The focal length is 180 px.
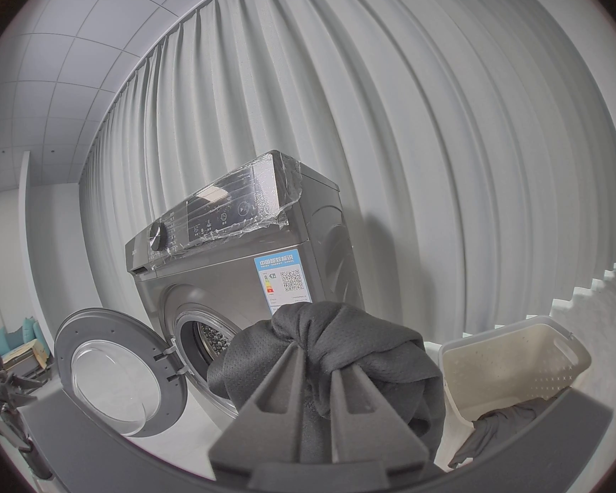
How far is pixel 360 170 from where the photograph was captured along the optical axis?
2.304ft

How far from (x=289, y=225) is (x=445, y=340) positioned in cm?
96.2

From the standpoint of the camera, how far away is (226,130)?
2.626ft

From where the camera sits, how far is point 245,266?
0.850ft

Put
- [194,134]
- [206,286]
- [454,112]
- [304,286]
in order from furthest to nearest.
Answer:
[194,134]
[454,112]
[206,286]
[304,286]

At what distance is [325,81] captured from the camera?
0.67 meters

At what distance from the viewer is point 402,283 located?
2.245 ft

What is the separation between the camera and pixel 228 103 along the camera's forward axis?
30.75 inches

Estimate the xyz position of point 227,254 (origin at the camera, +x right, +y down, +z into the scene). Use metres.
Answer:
(-0.121, 0.012, 0.265)

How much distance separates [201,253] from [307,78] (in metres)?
0.88

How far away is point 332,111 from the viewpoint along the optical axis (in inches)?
27.89

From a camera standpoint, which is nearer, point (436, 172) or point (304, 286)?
point (304, 286)

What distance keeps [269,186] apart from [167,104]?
148.5cm

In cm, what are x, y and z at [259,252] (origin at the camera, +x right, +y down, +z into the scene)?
(-6.5, 0.8, 24.6)

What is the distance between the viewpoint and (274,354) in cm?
8.5

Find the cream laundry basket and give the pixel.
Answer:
(520, 358)

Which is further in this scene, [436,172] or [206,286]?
[436,172]

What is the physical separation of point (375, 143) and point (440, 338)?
932 millimetres
